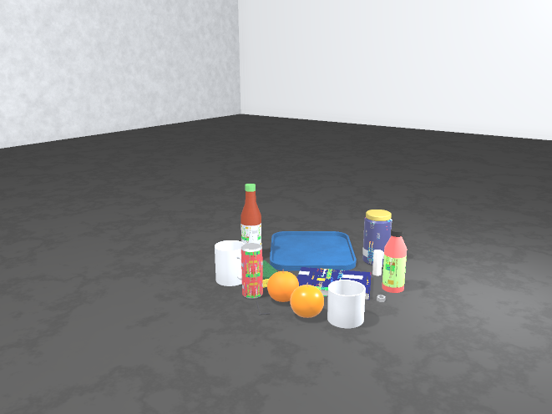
Q1. Checking: how far is the bottle at (250, 218) from my camera right now, in m?
A1. 1.48

Q2. Is the jar at (376, 233) in front of the point at (413, 319), as seen from the camera?
A2. no

Q3. What's the range from the camera to the tray at (311, 250), in m?
A3. 1.59

Q4. Distance, the point at (240, 270) to the tray at (311, 250), in m?
A4. 0.31

Q5. Checking: how far is the jar at (376, 233) from the bottle at (250, 218), in m?
A5. 0.36

Q6. What depth would a depth sensor at the camera report for the cylinder at (377, 262), in m?
A6. 1.41

Q7. So how far away from us is the point at (240, 270) in this picture, in m?
A7. 1.36

